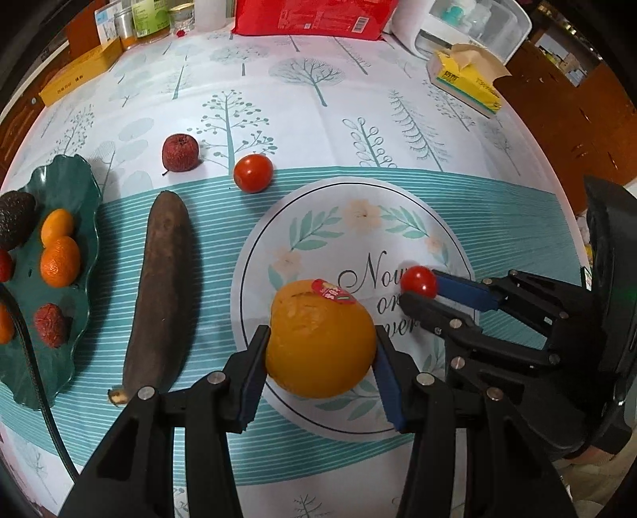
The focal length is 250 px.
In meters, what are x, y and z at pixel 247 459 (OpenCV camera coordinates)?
(-0.046, 0.123, 0.119)

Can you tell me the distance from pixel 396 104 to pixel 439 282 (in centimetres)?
22.8

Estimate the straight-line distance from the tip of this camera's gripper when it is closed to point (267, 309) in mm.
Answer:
38

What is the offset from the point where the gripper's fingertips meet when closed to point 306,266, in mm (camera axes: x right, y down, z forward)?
(-7, -37, 32)

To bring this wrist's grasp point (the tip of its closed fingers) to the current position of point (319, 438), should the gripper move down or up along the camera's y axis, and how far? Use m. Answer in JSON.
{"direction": "down", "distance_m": 0.074}

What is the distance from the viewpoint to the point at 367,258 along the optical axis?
6.79 inches

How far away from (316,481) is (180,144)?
0.850ft

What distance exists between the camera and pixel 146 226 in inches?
5.78

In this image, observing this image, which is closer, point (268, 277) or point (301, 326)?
point (301, 326)

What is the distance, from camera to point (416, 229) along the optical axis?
0.189 m

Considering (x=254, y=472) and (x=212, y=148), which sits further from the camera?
(x=212, y=148)

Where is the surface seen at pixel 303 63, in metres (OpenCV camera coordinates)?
(-0.017, -0.268, 0.235)

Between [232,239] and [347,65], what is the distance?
298 mm

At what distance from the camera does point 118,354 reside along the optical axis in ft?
0.391

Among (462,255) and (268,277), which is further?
(462,255)

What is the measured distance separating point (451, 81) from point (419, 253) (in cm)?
33.6

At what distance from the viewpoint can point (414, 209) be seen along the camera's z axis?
19.4 centimetres

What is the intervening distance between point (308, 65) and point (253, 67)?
7.1 centimetres

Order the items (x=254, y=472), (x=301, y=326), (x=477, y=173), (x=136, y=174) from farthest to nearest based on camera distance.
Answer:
1. (x=477, y=173)
2. (x=136, y=174)
3. (x=254, y=472)
4. (x=301, y=326)

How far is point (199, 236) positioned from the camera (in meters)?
0.153

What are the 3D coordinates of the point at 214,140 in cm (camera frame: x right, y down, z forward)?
(-8.8, -11.1, 17.7)

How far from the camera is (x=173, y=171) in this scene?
15.6 cm

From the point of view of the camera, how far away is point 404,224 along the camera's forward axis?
188mm

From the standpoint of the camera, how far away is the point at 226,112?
188 millimetres

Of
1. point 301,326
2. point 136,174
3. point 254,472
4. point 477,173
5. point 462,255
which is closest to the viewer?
point 301,326

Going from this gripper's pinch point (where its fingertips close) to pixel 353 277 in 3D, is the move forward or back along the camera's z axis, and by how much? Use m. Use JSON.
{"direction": "forward", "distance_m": 0.036}

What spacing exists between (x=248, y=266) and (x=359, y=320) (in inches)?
3.52
